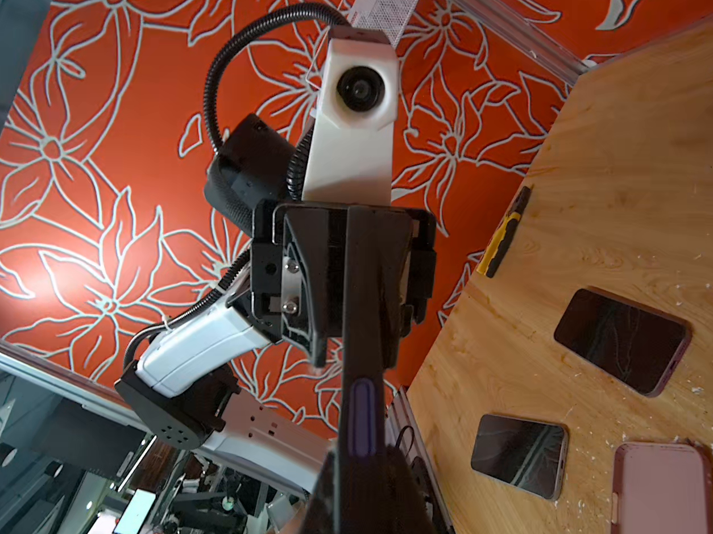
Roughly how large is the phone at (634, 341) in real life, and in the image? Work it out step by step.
True size ≈ 13.7 cm
Endpoints: (568, 305), (676, 365)
Size in the image = √((676 - 568)² + (365 - 305)²) = 124 px
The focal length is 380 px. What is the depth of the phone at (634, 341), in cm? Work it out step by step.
Depth = focal length · true size / size in the image = 380 · 13.7 / 124 = 42.0 cm
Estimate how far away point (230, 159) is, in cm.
25.5
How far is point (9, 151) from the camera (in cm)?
72.2
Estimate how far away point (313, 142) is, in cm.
18.7
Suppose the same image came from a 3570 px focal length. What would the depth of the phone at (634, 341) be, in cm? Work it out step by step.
Depth = focal length · true size / size in the image = 3570 · 13.7 / 124 = 394.4 cm
